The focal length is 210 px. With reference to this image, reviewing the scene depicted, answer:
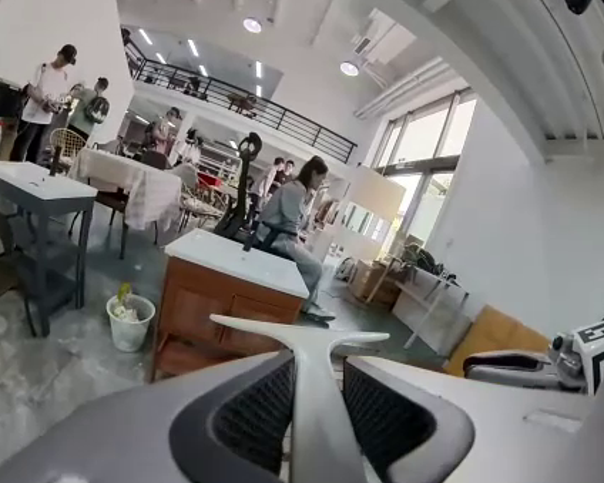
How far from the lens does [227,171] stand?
21.066ft

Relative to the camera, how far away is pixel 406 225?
3974mm

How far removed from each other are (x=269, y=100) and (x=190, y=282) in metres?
7.18

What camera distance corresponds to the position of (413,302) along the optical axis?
2.62m

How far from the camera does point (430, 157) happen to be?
13.002 feet

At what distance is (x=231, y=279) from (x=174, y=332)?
387 millimetres

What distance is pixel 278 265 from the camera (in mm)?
1166

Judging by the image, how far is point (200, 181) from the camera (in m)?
2.79

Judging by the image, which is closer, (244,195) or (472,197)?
(244,195)

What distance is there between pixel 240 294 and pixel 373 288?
7.953 feet

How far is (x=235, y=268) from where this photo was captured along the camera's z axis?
0.90 metres

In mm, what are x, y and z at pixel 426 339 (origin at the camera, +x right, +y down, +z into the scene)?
(1506, 1194, 2229)

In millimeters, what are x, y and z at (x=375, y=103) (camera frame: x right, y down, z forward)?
(2146, -4206, 5707)

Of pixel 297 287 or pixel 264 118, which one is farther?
pixel 264 118

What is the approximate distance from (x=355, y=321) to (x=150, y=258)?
2.06 meters

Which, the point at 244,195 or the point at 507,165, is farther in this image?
the point at 507,165

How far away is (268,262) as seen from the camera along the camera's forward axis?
1145 millimetres
